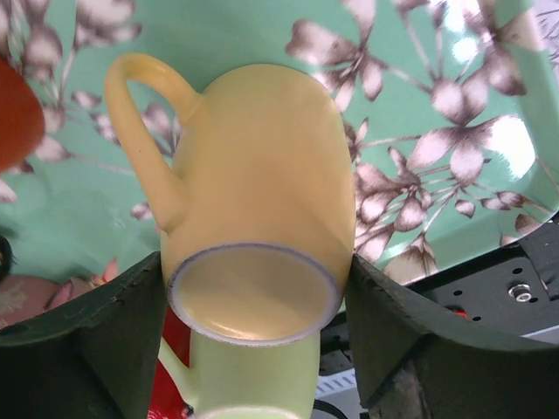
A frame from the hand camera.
In which direction, left or right, would the tray at 430,67 need to slide to be horizontally centred in this wrist-camera image? Answer: left
Straight-line distance from the fingertips of the gripper to the mug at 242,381: greater than 46mm? Answer yes or no. Answer: yes
with the mug as reference, is the tray at 430,67 up or down in the image Answer: up
